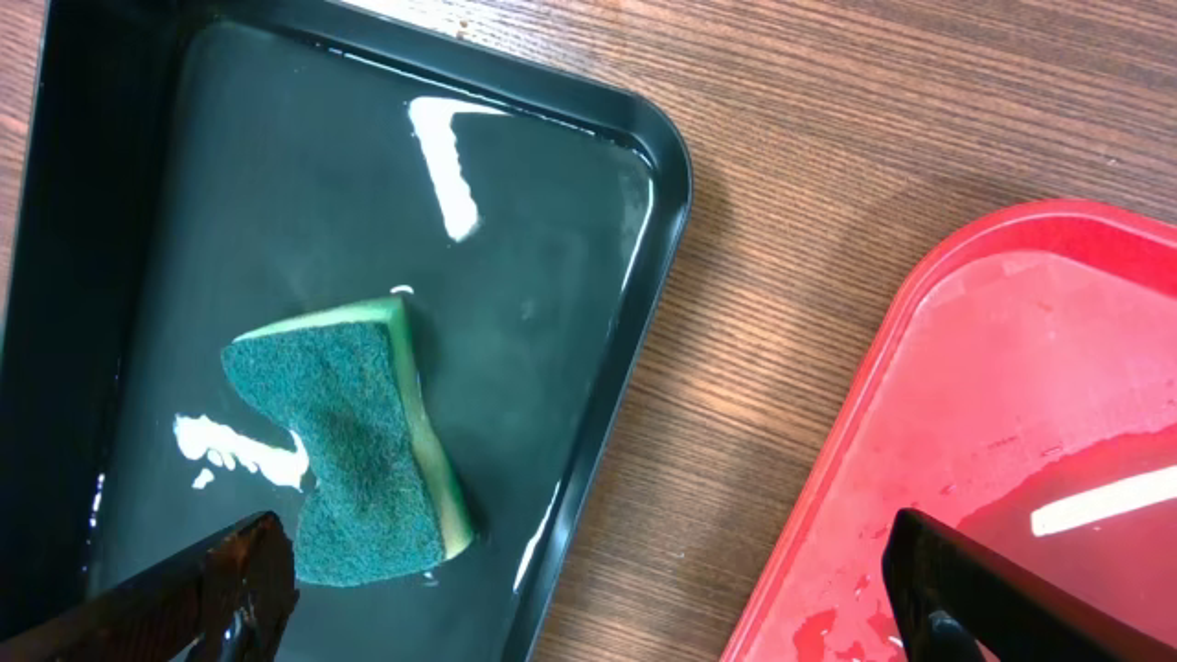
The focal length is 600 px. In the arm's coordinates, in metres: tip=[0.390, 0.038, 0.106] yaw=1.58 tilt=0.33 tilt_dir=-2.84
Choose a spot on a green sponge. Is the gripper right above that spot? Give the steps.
Green sponge: at (320, 370)
Going straight down, the gripper lands at: (620, 386)
Error right in the picture: about -0.092 m
Error up in the picture: about 0.008 m
Picture right, in the arm's axes = (cos(yaw), sin(yaw)) = (cos(1.58), sin(1.58)) = (-0.009, 1.000)
Picture up, in the arm's axes = (-sin(yaw), cos(yaw)) = (-1.000, -0.009)
Move = error right * picture right + error up * picture up = -0.092 * (-0.009, 1.000) + 0.008 * (-1.000, -0.009) = (-0.007, -0.092) m
New position = tip + move = (0.390, 0.038) + (-0.007, -0.092) = (0.383, -0.054) m
Distance to move = sqrt((-0.007)^2 + (-0.092)^2) = 0.092 m
Lined up (within 0.02 m)? 0.092 >= 0.02, so no
